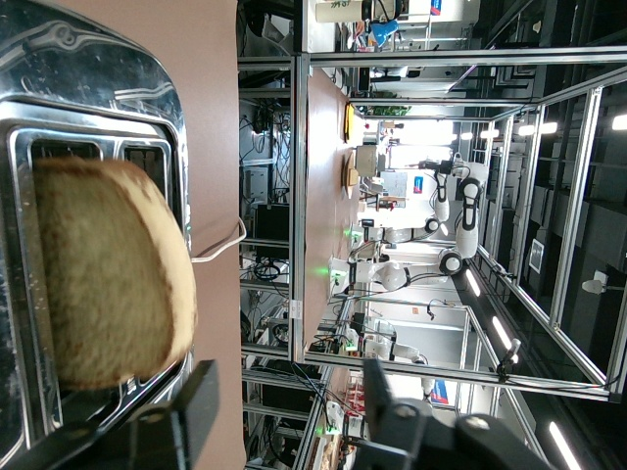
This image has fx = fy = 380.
**Question:** depth from camera for the slice at <108, 274>
Use centimeters. Reply in plain English.
**Answer:** Measured from the camera, the slice at <108, 274> is 15.4 cm away.

**Question:** How long is the slice at <108, 274>, measured along its longest visible side? Use centimeters. Reply in plain English.
**Answer:** Tip to tip, the slice at <108, 274> measures about 9.5 cm.

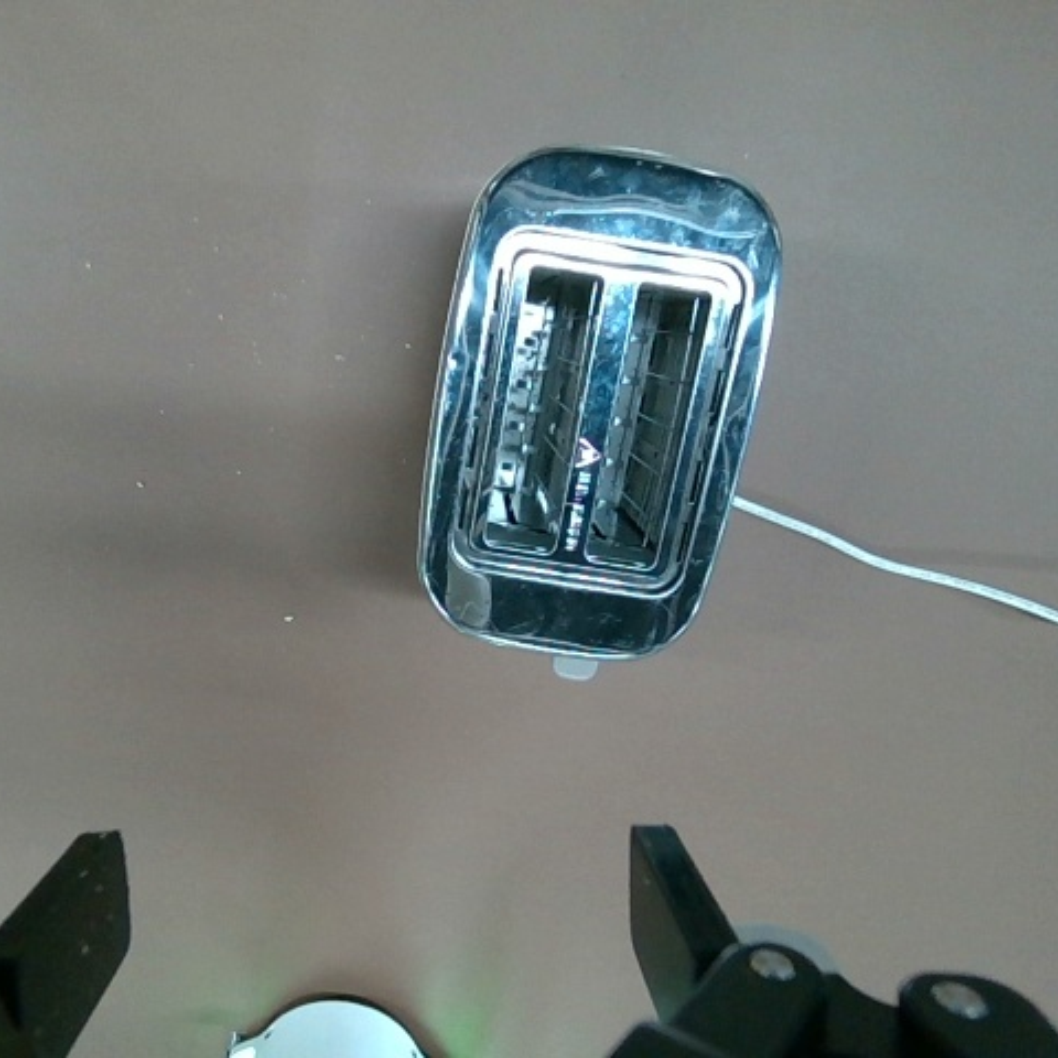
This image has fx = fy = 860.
**Question:** depth from camera for the toaster at <602, 430>
Use centimeters. Reply in plain English.
**Answer:** Measured from the camera, the toaster at <602, 430> is 42.0 cm away.

**Question:** How long is the toaster at <602, 430>, measured along its longest visible side? Use centimeters. Reply in plain English.
**Answer:** Tip to tip, the toaster at <602, 430> measures about 24.9 cm.

